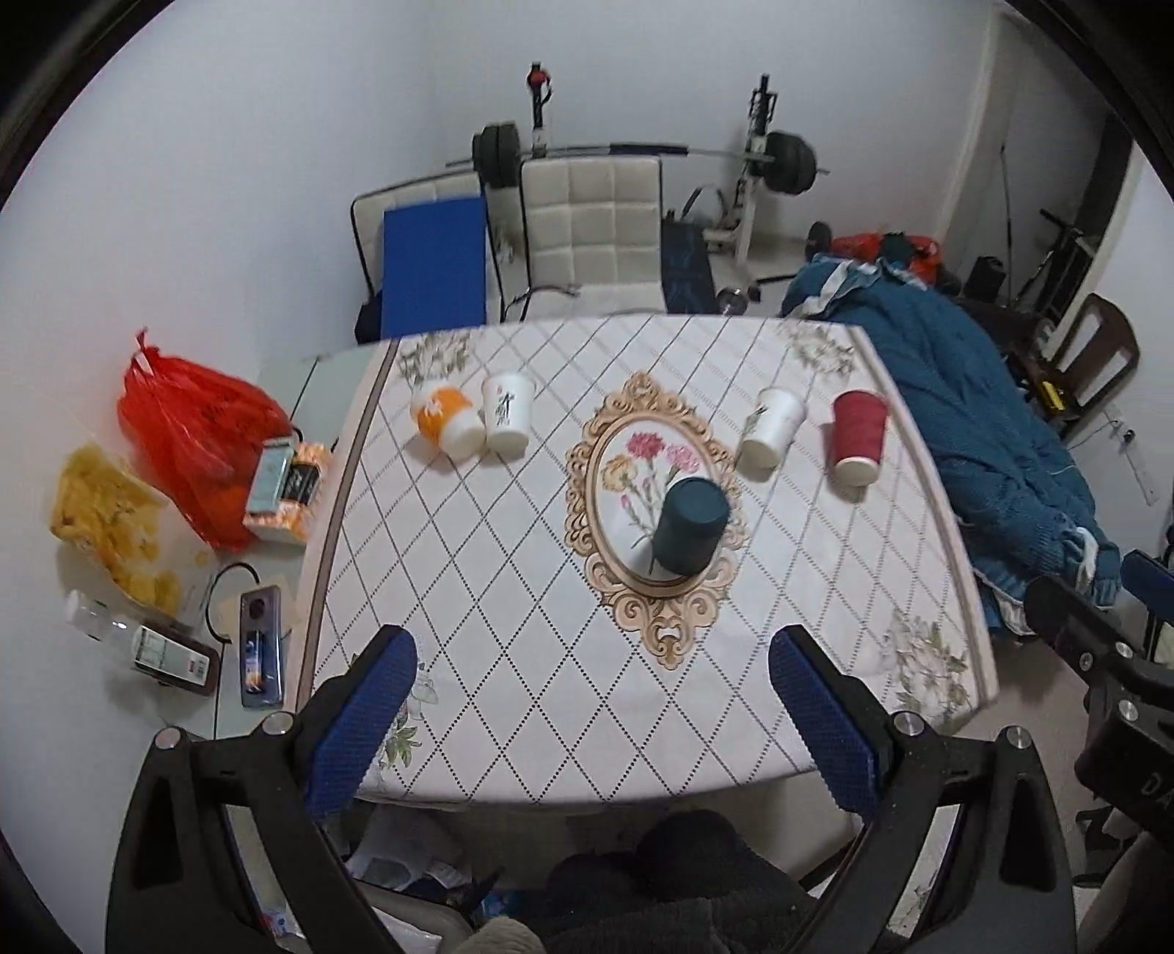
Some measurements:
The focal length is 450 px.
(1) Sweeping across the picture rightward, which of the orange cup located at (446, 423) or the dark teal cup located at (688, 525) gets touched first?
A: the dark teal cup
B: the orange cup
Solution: B
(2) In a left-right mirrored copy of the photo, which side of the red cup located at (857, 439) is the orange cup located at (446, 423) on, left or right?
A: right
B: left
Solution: A
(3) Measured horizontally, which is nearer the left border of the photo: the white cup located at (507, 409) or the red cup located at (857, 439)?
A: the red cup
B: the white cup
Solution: B
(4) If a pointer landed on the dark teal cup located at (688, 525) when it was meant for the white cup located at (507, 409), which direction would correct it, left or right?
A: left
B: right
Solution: A
